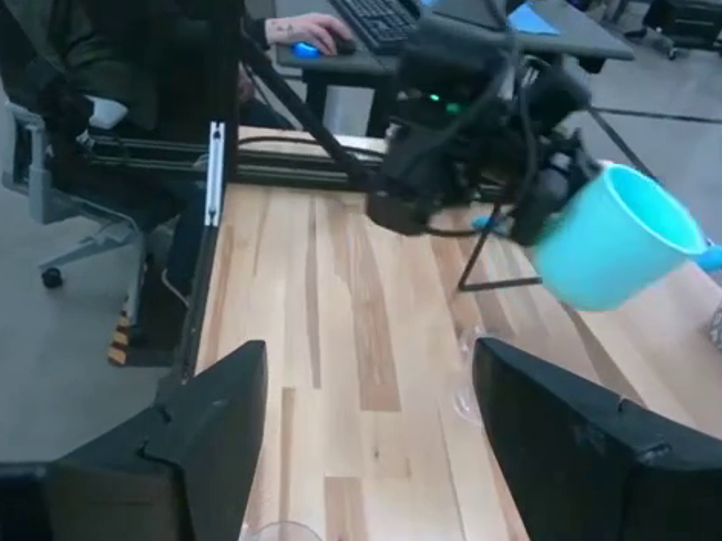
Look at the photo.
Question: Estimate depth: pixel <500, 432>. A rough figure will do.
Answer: It's 0.10 m away.

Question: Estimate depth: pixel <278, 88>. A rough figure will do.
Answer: It's 0.70 m away.

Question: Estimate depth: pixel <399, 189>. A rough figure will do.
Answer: It's 0.39 m away.

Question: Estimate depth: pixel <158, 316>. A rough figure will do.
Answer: It's 1.56 m away.

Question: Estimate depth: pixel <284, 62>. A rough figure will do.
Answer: It's 1.04 m away.

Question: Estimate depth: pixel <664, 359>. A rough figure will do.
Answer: It's 0.48 m away.

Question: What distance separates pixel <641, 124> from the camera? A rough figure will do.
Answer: Maybe 3.41 m.

